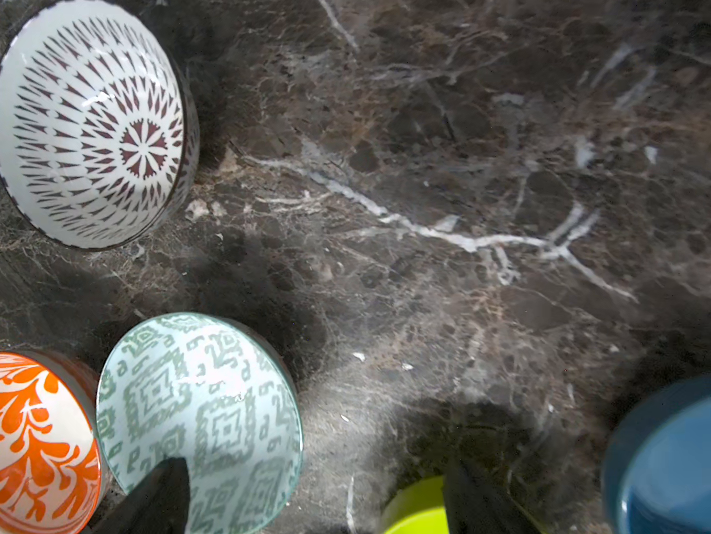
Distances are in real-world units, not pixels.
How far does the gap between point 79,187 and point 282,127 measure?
0.126 metres

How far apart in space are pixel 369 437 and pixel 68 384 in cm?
18.0

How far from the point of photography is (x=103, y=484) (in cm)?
18.5

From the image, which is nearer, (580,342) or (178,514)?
(178,514)

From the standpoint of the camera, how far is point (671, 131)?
20.0 cm

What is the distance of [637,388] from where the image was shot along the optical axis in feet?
0.702

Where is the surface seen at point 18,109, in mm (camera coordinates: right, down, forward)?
(-181, -79, 168)

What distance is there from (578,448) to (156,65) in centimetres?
30.7

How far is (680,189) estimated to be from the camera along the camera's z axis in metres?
0.202

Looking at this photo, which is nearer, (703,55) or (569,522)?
(703,55)

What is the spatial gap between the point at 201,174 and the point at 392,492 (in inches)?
8.94

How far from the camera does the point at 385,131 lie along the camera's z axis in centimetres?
20.8

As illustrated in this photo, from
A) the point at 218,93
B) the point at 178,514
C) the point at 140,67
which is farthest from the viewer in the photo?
the point at 218,93

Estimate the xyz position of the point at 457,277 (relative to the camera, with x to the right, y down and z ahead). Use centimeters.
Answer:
(5.7, 0.6, 21.4)

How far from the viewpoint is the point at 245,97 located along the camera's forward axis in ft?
0.692

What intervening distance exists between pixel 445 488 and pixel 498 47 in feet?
0.656

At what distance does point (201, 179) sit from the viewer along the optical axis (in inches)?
8.59

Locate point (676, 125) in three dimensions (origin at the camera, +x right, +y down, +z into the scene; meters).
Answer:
(0.158, -0.066, 0.199)

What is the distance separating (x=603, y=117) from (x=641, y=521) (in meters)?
0.197

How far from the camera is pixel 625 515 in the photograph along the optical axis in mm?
176

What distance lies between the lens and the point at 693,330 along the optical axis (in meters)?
0.209

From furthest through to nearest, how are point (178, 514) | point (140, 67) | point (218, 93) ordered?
point (218, 93)
point (140, 67)
point (178, 514)
